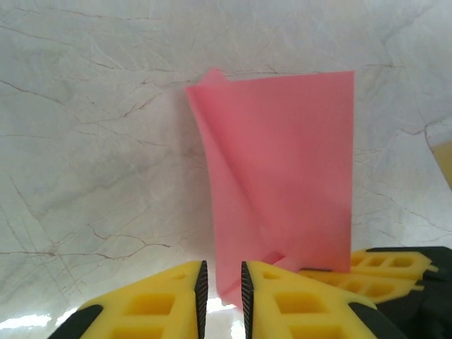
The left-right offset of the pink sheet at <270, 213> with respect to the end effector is 26 millimeters to the right.
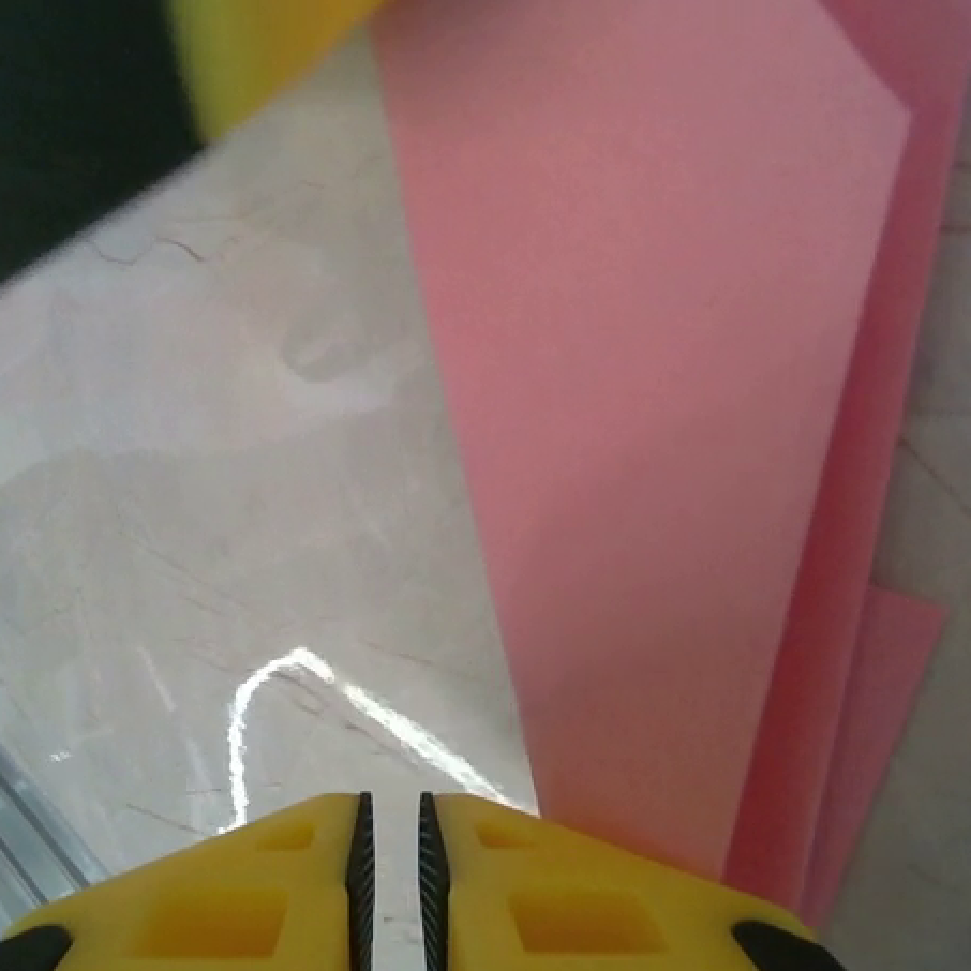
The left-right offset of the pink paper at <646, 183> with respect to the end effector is 23 millimeters to the right.
